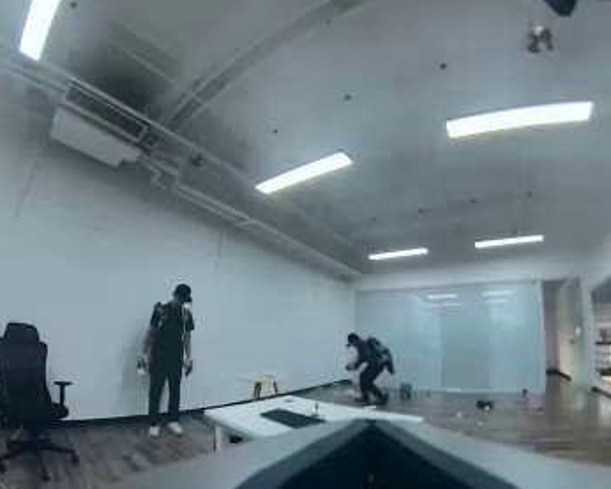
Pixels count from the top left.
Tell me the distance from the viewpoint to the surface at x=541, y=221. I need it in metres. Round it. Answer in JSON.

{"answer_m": 4.1}

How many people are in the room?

Two people

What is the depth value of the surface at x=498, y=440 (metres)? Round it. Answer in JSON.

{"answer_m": 1.7}

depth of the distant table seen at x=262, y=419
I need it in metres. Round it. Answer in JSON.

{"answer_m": 1.1}

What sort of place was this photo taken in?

It was taken indoors, in a large, mostly empty room with white walls and a wood-look floor.

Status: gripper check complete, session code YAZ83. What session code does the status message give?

The session code is YAZ83.

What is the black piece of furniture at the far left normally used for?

Sitting on

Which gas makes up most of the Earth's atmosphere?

Nitrogen

